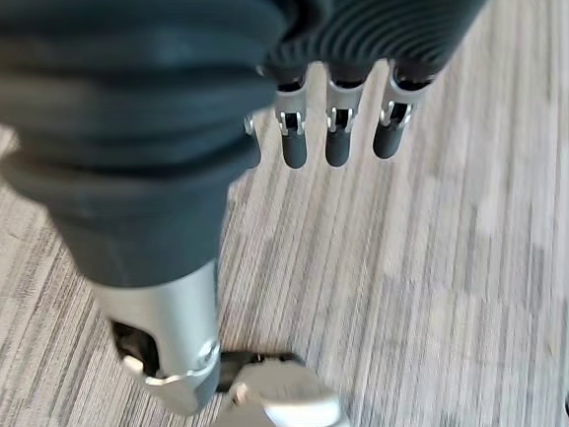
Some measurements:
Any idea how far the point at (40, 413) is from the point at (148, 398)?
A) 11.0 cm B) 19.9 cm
B
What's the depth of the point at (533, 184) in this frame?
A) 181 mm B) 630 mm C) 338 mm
B
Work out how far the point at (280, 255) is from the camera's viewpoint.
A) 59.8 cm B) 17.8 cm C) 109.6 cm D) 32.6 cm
A
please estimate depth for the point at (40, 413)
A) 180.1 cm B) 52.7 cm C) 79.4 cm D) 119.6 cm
B
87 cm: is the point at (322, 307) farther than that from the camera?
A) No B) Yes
A
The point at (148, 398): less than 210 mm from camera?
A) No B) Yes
A
